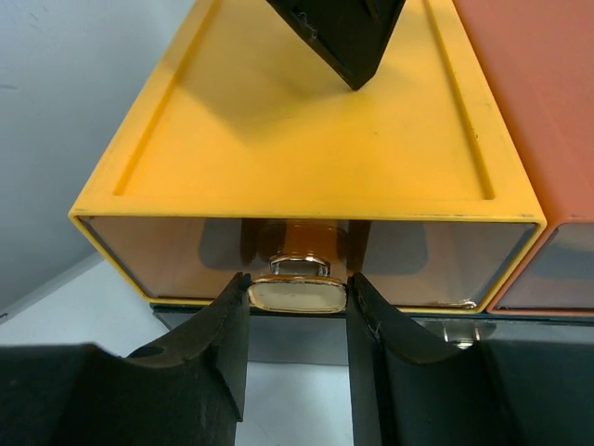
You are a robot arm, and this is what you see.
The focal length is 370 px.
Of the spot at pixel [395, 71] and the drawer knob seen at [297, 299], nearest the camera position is the drawer knob seen at [297, 299].
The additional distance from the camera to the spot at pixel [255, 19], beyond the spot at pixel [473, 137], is 6.9 centimeters.
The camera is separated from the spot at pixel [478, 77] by 16.2 centimeters.
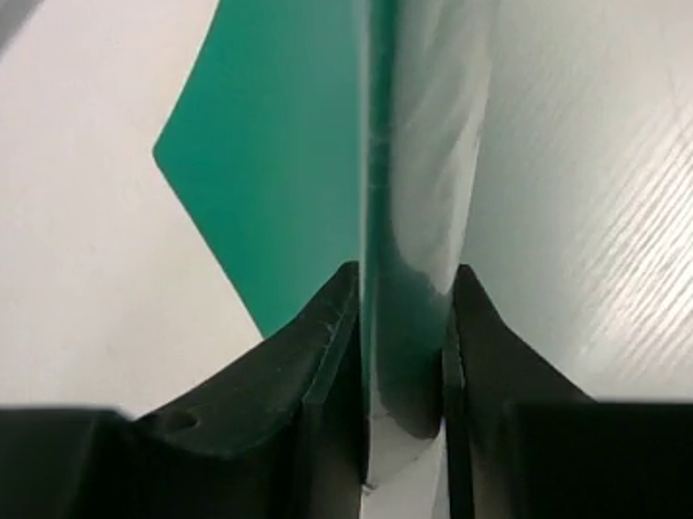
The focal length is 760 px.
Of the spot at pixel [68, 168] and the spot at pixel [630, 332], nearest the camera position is the spot at pixel [630, 332].
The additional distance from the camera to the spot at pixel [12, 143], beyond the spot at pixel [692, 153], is 10.8 centimeters.
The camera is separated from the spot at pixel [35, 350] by 37.8 centimeters.
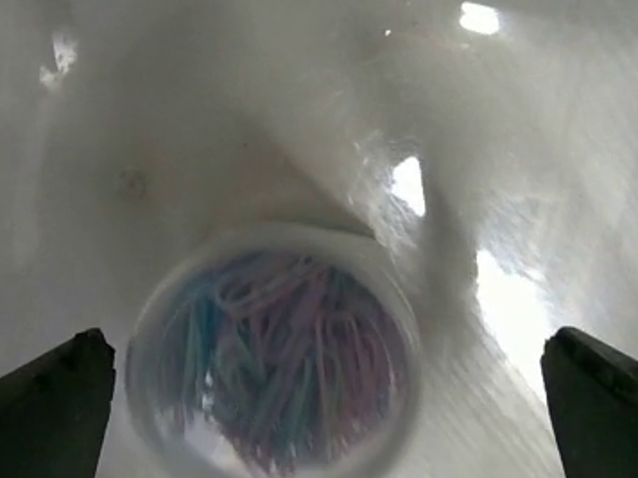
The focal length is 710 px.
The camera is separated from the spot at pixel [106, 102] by 18.4 centimeters.
